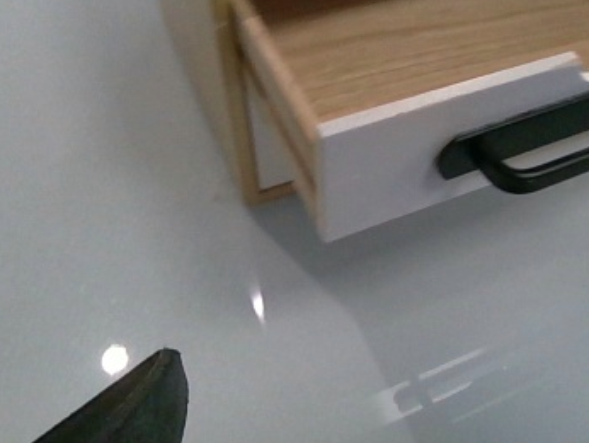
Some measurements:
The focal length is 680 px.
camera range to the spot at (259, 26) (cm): 36.1
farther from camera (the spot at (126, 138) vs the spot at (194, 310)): spot at (126, 138)
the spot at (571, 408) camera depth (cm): 40.7
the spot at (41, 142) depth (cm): 58.2
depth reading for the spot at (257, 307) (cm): 46.5
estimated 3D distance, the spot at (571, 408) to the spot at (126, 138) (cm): 39.7
